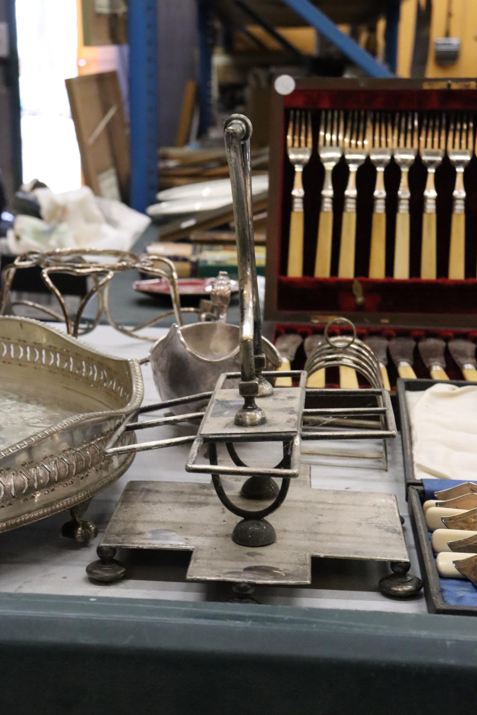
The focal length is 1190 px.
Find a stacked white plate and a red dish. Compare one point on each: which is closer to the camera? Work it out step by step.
Stacked white plate: pixel (199, 196), depth: about 247.2 cm
Red dish: pixel (182, 286), depth: about 177.9 cm
Compare the depths: 177.9 < 247.2
Answer: red dish
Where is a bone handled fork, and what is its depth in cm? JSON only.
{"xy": [329, 164], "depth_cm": 155.9}
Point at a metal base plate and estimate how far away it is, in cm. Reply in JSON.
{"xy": [290, 525], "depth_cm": 109.9}
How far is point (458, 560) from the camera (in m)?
1.06
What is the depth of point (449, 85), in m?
1.54
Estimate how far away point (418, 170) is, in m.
1.62
